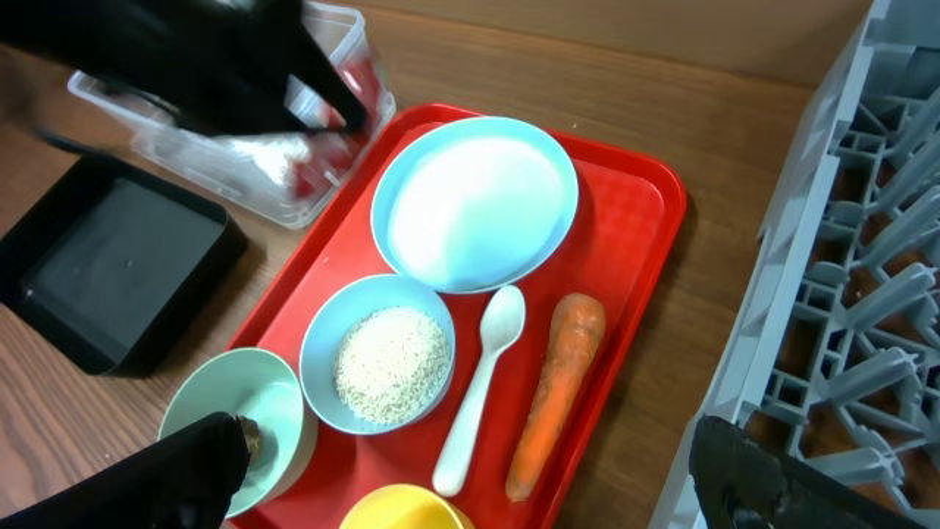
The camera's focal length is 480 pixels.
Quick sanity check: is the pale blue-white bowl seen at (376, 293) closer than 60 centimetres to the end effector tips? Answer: Yes
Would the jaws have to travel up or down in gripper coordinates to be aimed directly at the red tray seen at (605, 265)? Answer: Down
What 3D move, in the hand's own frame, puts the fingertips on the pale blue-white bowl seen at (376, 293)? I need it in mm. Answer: 72 millimetres left, 108 millimetres down, 264 millimetres forward
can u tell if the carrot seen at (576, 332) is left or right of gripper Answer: Right
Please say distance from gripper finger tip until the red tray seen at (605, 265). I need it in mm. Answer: 310 millimetres
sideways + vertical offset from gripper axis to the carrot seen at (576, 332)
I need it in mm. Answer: 75 millimetres right, 107 millimetres down
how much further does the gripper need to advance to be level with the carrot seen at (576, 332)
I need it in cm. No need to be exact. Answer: 21 centimetres
